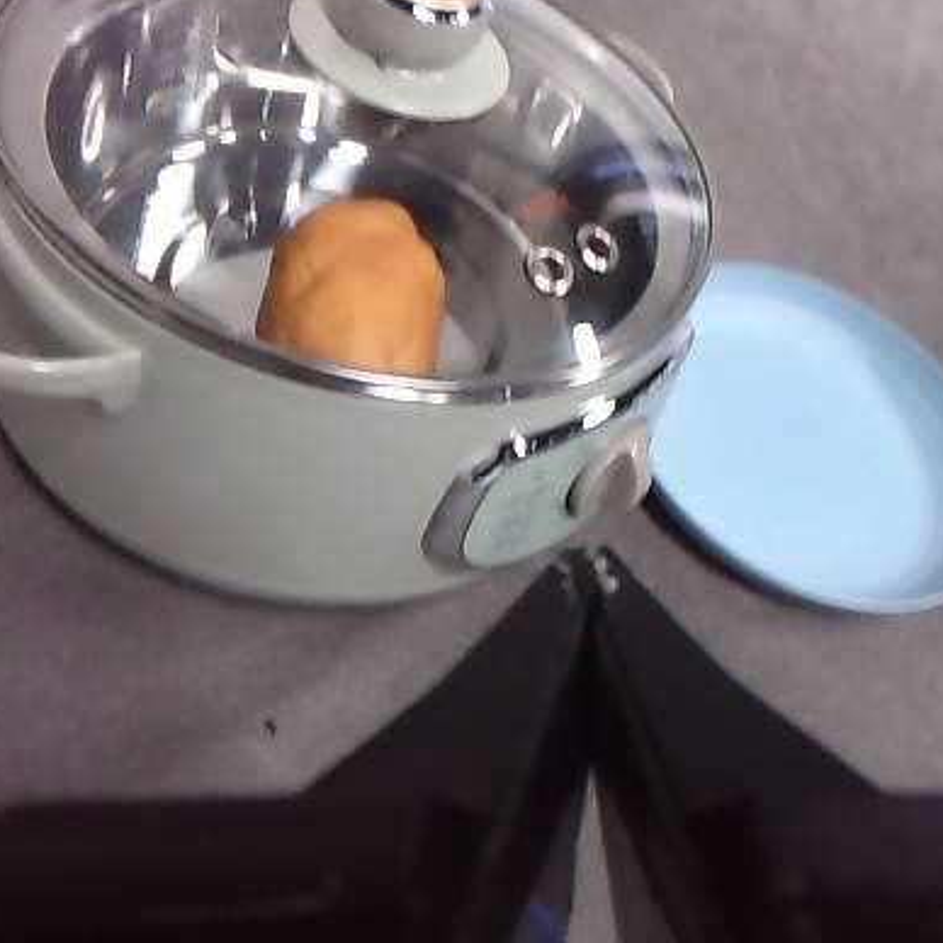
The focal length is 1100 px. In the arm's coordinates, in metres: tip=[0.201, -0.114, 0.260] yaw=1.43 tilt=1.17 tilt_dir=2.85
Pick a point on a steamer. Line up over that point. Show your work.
Steamer: at (280, 436)
Spot straight below the gripper: below the picture
Gap right in the picture ≈ -0.043 m
Gap up in the picture ≈ 0.126 m
Picture right, in the arm's axes = (cos(yaw), sin(yaw)) = (cos(1.43), sin(1.43)) = (0.140, 0.990)
Picture up, in the arm's axes = (-sin(yaw), cos(yaw)) = (-0.990, 0.140)
Move = gap right × picture right + gap up × picture up = -0.043 × (0.140, 0.990) + 0.126 × (-0.990, 0.140) = (-0.131, -0.025) m
Goal = tip + move = (0.201, -0.114) + (-0.131, -0.025) = (0.070, -0.139) m
Length of the move = √((-0.131)² + (-0.025)²) = 0.133 m
Already lined up (within 0.02 m)? 0.133 ≥ 0.02, so no
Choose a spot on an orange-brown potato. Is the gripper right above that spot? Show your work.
Orange-brown potato: at (353, 285)
Spot straight below the gripper: below the picture
Gap right in the picture ≈ -0.032 m
Gap up in the picture ≈ 0.200 m
Picture right, in the arm's axes = (cos(yaw), sin(yaw)) = (cos(1.43), sin(1.43)) = (0.140, 0.990)
Picture up, in the arm's axes = (-sin(yaw), cos(yaw)) = (-0.990, 0.140)
Move = gap right × picture right + gap up × picture up = -0.032 × (0.140, 0.990) + 0.200 × (-0.990, 0.140) = (-0.202, -0.004) m
Goal = tip + move = (0.201, -0.114) + (-0.202, -0.004) = (-0.001, -0.118) m
Length of the move = √((-0.202)² + (-0.004)²) = 0.202 m
Lined up (within 0.02 m)? 0.202 ≥ 0.02, so no
